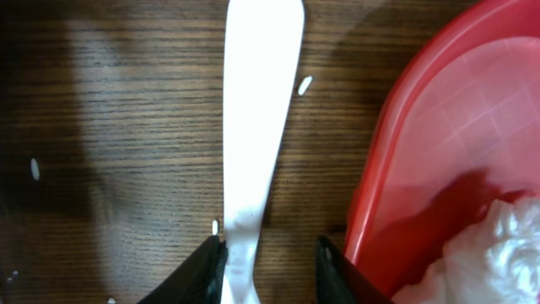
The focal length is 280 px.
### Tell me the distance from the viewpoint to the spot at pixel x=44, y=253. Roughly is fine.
About 0.10 m.

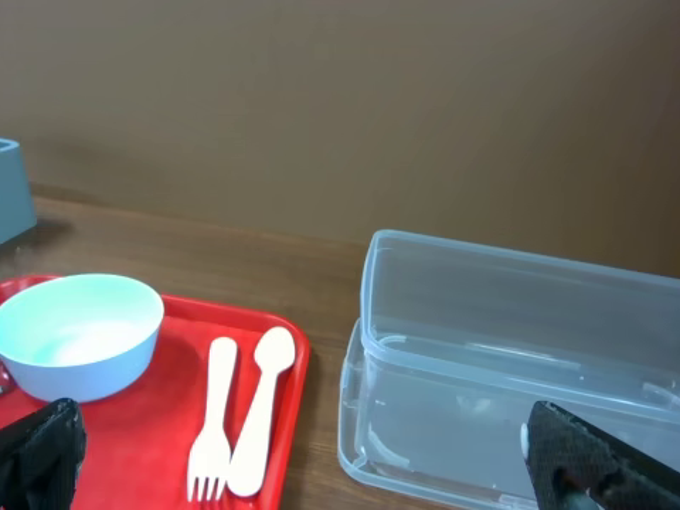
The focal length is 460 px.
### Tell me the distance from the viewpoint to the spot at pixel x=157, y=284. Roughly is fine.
About 0.47 m.

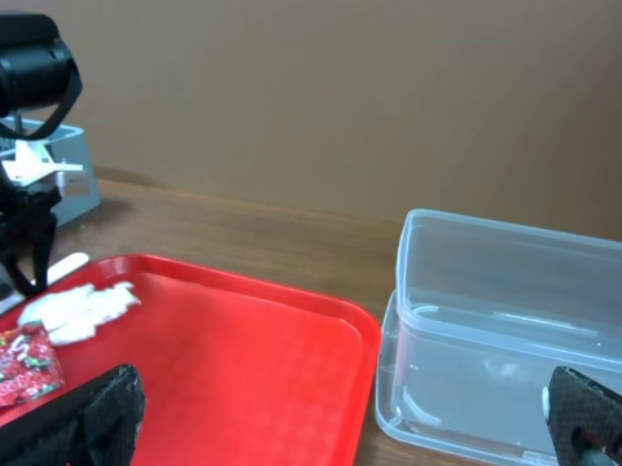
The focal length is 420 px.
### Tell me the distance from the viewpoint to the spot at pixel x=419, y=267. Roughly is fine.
About 0.41 m.

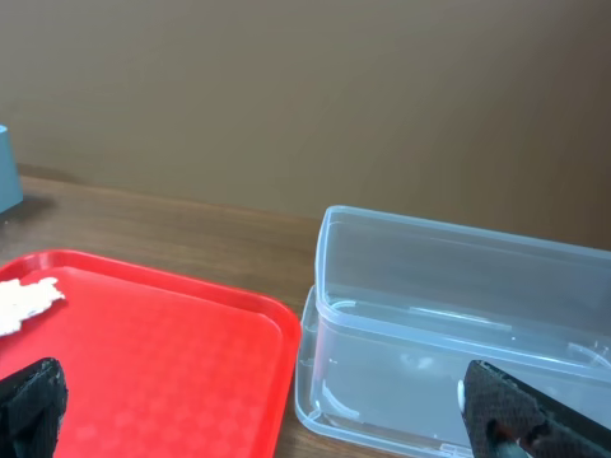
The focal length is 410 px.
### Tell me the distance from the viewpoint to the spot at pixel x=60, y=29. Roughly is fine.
About 0.52 m.

